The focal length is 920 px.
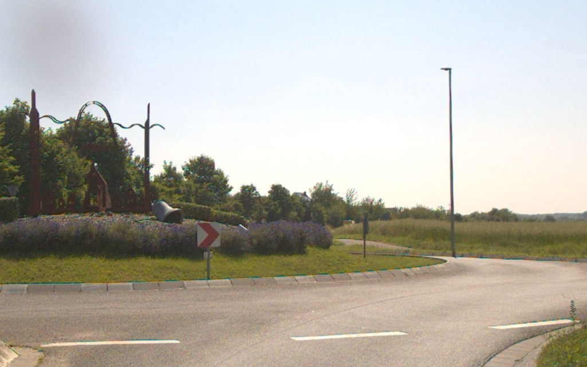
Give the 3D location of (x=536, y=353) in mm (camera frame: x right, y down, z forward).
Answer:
(2484, 1662, 9634)

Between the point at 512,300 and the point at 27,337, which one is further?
the point at 512,300

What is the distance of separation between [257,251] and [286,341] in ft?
41.7

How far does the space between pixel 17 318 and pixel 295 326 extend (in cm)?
406

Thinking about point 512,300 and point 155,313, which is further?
point 512,300

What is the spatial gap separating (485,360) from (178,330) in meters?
4.08

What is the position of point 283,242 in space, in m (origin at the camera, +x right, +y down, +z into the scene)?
(-0.28, 1.49, 24.54)

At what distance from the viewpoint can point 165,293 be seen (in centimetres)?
1656

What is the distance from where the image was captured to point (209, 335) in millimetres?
11524

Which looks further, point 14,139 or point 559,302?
point 14,139

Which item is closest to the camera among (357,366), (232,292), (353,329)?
(357,366)

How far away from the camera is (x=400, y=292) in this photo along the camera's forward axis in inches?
666

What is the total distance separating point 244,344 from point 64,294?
22.4ft

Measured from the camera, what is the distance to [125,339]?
1102 cm

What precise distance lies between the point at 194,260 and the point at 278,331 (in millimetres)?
10070

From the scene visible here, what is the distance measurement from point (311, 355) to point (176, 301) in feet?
18.5

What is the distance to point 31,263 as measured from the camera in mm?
20585

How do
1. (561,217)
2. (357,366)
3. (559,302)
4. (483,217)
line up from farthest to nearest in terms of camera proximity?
(483,217) > (561,217) > (559,302) > (357,366)

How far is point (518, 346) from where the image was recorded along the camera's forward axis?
36.2 feet

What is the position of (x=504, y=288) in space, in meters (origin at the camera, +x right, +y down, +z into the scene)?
(4.11, 1.97, 18.38)

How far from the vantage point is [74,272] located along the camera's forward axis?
65.9ft

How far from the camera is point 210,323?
12771 millimetres

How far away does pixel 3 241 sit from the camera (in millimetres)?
21740
